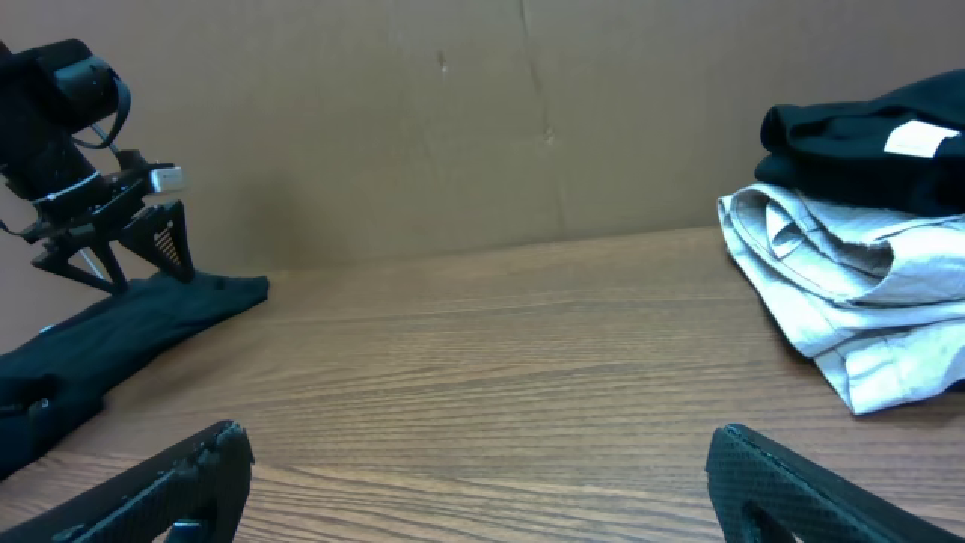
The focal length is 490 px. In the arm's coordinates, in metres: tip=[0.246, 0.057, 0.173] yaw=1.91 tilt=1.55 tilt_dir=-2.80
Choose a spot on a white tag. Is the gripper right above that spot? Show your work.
White tag: at (915, 138)
Spot straight below the gripper: below the picture
Offset right in the picture: about 0.263 m
Offset up in the picture: about 0.234 m
Picture right, in the arm's axes = (cos(yaw), sin(yaw)) = (cos(1.91), sin(1.91)) = (-0.333, 0.943)
Picture up, in the arm's axes = (-sin(yaw), cos(yaw)) = (-0.943, -0.333)
Move = offset right * picture right + offset up * picture up = 0.263 * (-0.333, 0.943) + 0.234 * (-0.943, -0.333) = (-0.308, 0.170) m
New position = tip + move = (0.246, 0.057) + (-0.308, 0.170) = (-0.062, 0.227) m
Length of the move = sqrt((-0.308)^2 + 0.170^2) = 0.352 m
Lined up (within 0.02 m)? 0.352 >= 0.02, so no
